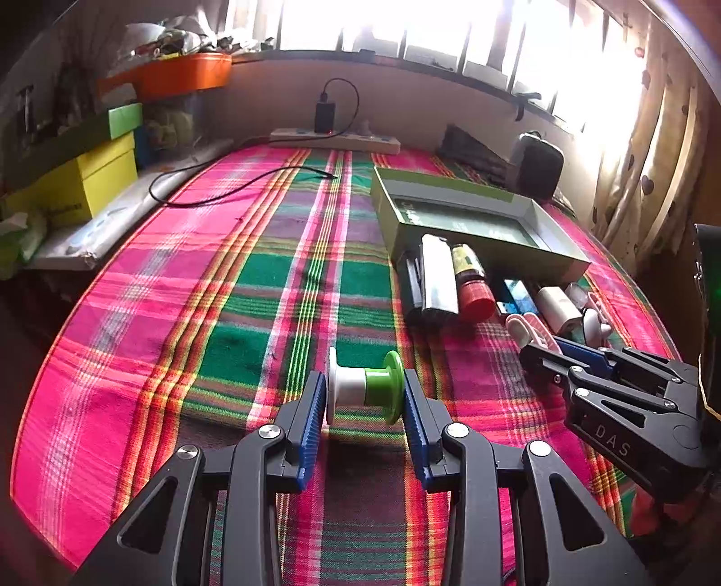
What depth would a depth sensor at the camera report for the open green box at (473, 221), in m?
0.307 m.
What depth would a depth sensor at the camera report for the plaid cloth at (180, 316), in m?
0.157 m.
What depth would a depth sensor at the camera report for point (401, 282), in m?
0.201 m.
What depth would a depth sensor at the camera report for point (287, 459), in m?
0.069 m.
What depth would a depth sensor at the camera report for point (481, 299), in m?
0.168 m.
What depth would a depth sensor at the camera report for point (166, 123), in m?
0.346 m.
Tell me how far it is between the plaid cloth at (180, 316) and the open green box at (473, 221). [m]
0.317 m.
